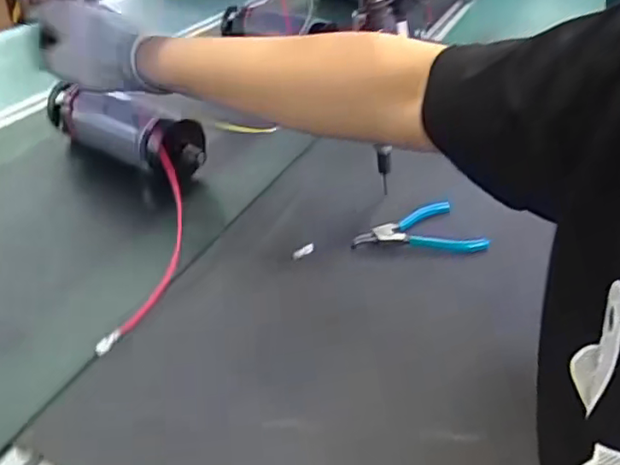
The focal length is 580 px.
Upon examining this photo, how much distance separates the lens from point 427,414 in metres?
0.428

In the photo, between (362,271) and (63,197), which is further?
(63,197)

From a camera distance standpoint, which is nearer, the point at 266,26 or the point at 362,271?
the point at 362,271

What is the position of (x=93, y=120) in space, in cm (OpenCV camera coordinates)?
(-27.7, -14.3, 74.6)

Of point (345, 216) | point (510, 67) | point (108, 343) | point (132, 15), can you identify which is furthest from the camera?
point (132, 15)

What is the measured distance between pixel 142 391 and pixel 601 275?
322 mm

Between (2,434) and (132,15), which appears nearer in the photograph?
(2,434)

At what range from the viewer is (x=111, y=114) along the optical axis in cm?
73.6

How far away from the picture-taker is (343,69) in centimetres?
46.0

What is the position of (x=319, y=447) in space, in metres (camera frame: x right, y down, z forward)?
(0.007, 0.150, 0.407)

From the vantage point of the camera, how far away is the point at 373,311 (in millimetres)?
520

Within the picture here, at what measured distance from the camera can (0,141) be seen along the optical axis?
72.9 cm

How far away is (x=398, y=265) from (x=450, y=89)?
0.736 ft

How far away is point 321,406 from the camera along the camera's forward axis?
0.432m

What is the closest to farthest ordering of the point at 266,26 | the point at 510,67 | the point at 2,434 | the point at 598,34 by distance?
1. the point at 598,34
2. the point at 510,67
3. the point at 2,434
4. the point at 266,26

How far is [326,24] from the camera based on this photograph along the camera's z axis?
0.918 meters

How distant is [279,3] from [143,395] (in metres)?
0.797

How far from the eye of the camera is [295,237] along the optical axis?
1.965 feet

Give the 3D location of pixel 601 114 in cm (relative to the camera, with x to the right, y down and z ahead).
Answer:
(14.7, -5.9, 29.3)

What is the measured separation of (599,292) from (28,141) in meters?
0.696

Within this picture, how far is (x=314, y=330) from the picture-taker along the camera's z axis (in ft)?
1.635

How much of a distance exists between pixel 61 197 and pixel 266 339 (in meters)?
0.343
